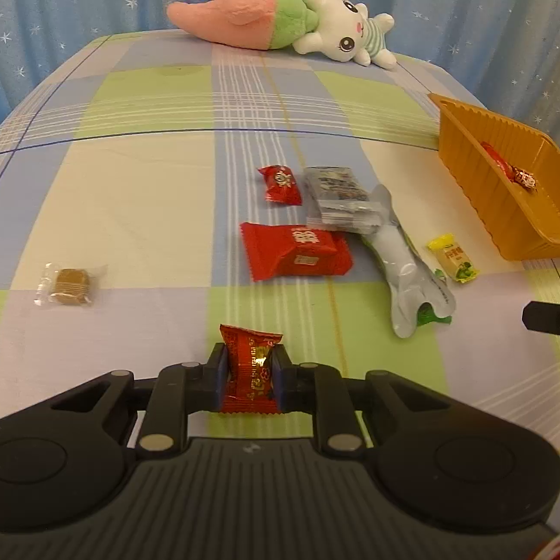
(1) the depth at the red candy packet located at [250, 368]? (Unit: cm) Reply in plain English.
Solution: Relative to the camera, the red candy packet located at [250, 368] sits at a depth of 14.4 centimeters.
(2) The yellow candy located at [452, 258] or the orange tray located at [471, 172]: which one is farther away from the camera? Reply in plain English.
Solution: Measured from the camera, the farther of the yellow candy located at [452, 258] and the orange tray located at [471, 172] is the orange tray.
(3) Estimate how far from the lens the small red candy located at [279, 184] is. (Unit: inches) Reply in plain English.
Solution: The small red candy located at [279, 184] is at a depth of 9.2 inches.
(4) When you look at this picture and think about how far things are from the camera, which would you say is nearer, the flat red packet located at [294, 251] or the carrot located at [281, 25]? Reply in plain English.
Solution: Of the flat red packet located at [294, 251] and the carrot located at [281, 25], the camera is closer to the flat red packet.
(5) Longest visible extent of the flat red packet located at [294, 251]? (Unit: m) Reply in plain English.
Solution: The span of the flat red packet located at [294, 251] along its longest direction is 0.066 meters.
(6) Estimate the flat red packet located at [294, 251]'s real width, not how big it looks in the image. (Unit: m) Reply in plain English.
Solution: The breadth of the flat red packet located at [294, 251] is about 0.032 meters.
